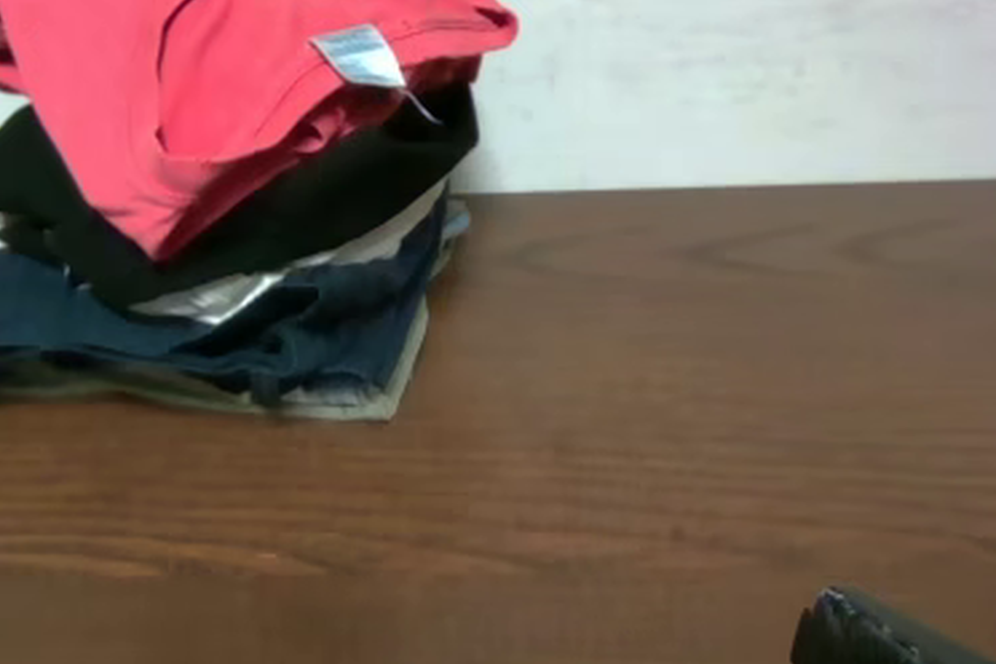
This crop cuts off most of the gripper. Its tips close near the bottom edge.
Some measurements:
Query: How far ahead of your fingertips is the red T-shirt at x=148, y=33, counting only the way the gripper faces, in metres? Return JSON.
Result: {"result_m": 0.307}
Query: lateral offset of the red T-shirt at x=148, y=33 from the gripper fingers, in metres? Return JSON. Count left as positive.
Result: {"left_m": 0.100}
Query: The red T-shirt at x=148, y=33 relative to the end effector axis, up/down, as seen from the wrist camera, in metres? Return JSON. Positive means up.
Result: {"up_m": 0.024}
